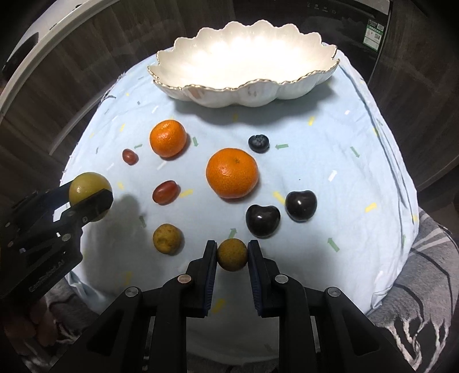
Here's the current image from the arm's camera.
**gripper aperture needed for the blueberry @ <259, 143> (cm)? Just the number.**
2.2

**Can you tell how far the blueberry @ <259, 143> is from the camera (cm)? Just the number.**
17.5

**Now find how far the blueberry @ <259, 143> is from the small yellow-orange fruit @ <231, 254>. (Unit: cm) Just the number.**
11.9

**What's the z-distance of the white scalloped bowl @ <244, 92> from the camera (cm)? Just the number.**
14.7

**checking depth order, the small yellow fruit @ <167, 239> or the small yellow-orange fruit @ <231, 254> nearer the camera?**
small yellow-orange fruit

